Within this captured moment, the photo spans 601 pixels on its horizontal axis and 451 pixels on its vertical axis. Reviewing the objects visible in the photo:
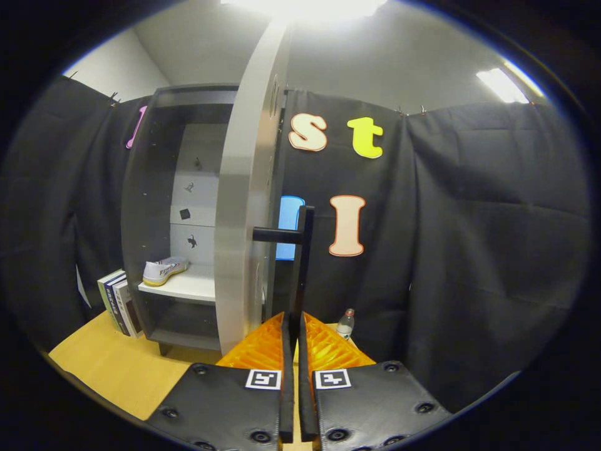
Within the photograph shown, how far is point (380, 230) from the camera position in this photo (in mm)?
522

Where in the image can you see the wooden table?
[107,363]

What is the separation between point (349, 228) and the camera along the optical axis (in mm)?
491

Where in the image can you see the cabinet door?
(245,207)

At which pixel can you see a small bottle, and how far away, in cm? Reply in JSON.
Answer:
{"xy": [347, 324], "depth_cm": 36.8}

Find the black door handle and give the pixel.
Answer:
(301, 264)

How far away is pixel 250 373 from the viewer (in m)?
0.056

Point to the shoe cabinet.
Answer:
(152,188)

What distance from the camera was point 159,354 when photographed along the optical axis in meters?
0.244
